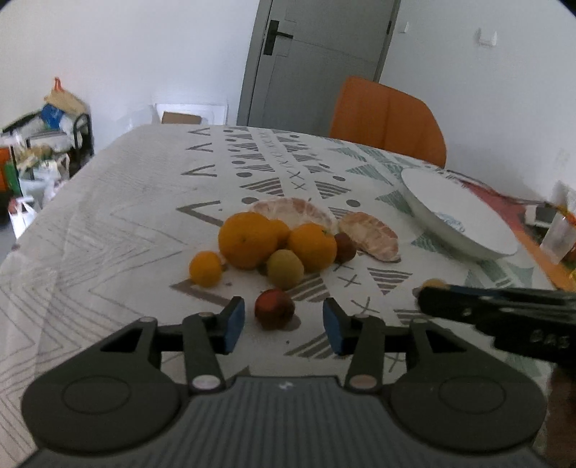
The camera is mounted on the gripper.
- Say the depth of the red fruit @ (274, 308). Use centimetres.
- The camera is 15.3 cm from the red fruit @ (274, 308).
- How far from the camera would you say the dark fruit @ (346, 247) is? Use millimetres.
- Looks like 220 mm.
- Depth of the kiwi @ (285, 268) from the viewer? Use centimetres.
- It's roughly 18.2 cm from the lens.
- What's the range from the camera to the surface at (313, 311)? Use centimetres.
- 18.1 cm.
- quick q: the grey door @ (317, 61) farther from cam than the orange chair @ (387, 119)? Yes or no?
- yes
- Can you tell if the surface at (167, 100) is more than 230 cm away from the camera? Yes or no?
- no
